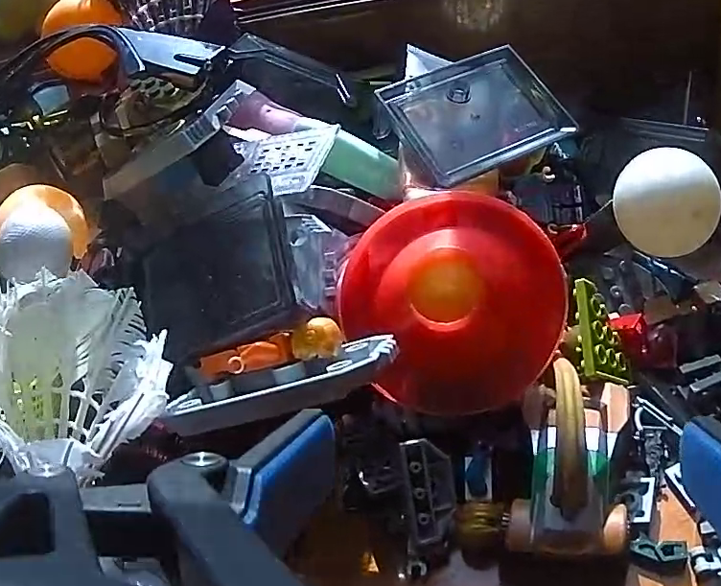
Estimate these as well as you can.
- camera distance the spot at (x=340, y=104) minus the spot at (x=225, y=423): 4 inches
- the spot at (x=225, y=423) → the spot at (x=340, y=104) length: 6 inches
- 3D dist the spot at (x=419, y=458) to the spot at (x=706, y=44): 10 inches
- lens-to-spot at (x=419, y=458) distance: 8 inches
